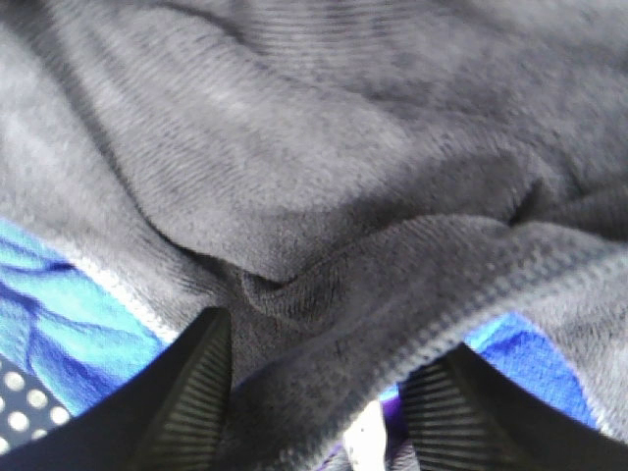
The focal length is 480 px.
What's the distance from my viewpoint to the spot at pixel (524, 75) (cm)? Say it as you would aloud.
Ten centimetres.

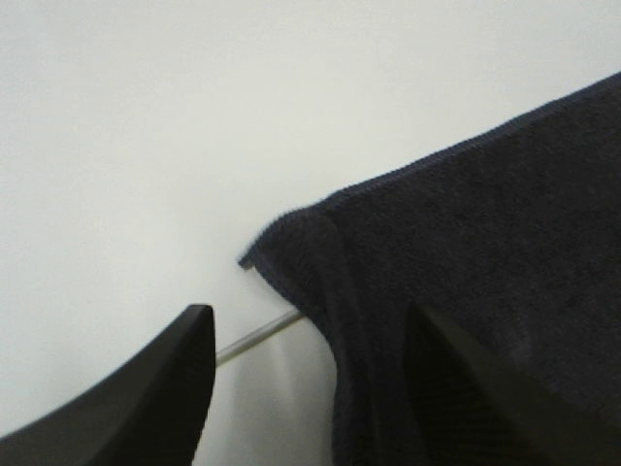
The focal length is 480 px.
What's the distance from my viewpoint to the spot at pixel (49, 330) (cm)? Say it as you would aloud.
Eighteen centimetres.

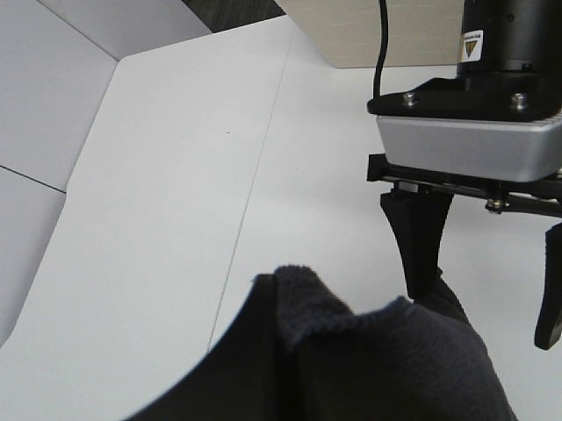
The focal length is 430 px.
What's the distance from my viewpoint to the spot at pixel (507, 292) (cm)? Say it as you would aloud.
Forty-nine centimetres.

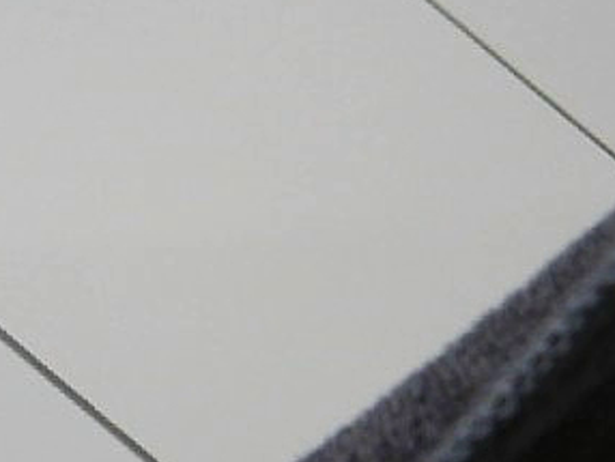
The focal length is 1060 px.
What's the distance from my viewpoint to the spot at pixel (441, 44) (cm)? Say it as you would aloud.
Eighty-two centimetres.

